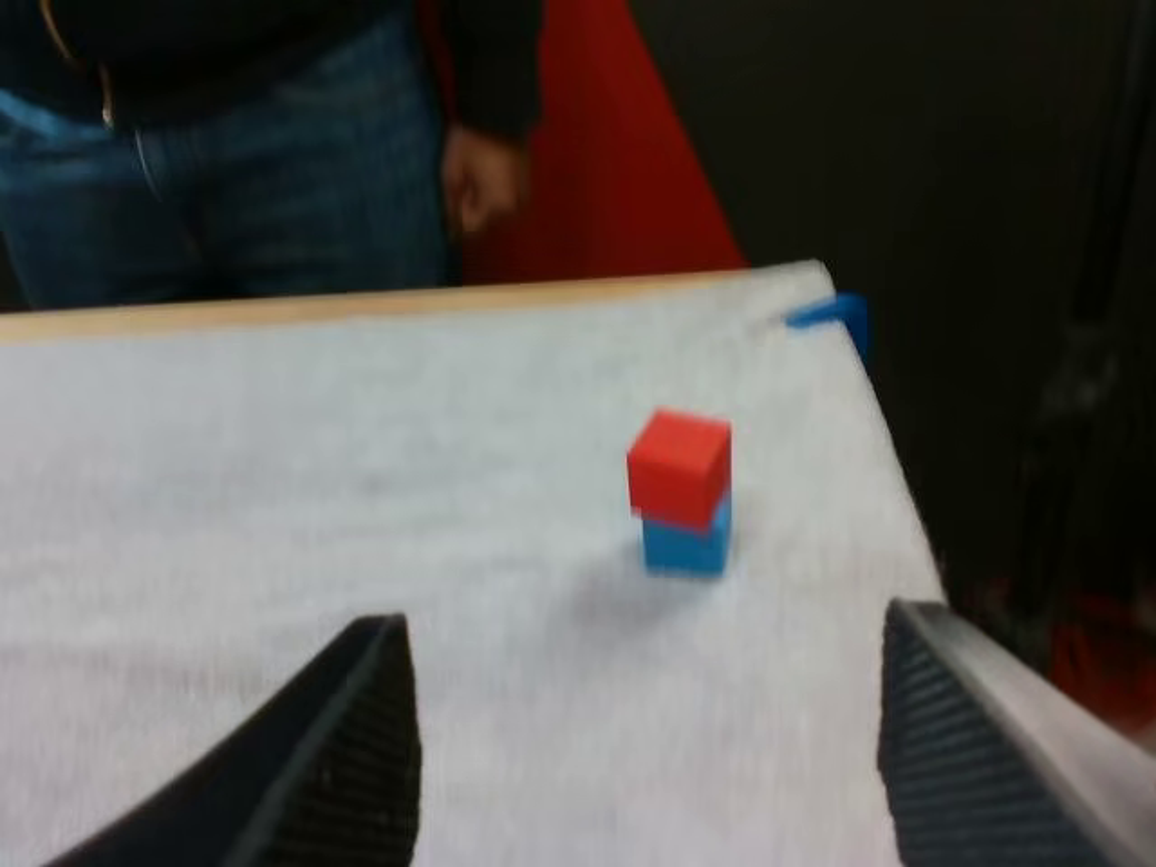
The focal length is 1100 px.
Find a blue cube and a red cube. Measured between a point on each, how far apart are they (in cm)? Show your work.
Blue cube: at (672, 550), depth ≈ 54.3 cm
Red cube: at (680, 459), depth ≈ 50.6 cm
Gap in the image plane ≈ 4.5 cm
Depth gap = 54.3 - 50.6 = 3.7 cm
Total distance = √(gap in the image plane² + depth gap²) = √(4.5² + 3.7²) = 5.8 cm
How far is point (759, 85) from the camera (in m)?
1.017
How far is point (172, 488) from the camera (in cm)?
63.8
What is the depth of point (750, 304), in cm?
76.5
